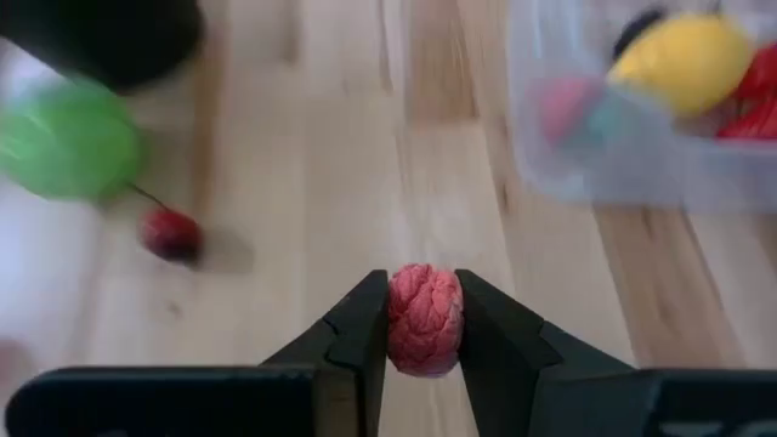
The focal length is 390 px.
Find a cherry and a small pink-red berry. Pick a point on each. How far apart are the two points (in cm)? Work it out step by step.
Cherry: at (174, 234), depth: about 15.5 cm
Small pink-red berry: at (424, 318), depth: about 8.7 cm
Gap across the image: about 9.5 cm
Depth gap = 15.5 - 8.7 = 6.8 cm
Straight-line distance = sqrt(gap across the image^2 + depth gap^2) = sqrt(9.5^2 + 6.8^2) = 11.7 cm
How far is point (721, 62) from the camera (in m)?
0.16
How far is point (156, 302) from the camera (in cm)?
15.7
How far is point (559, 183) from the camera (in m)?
0.18
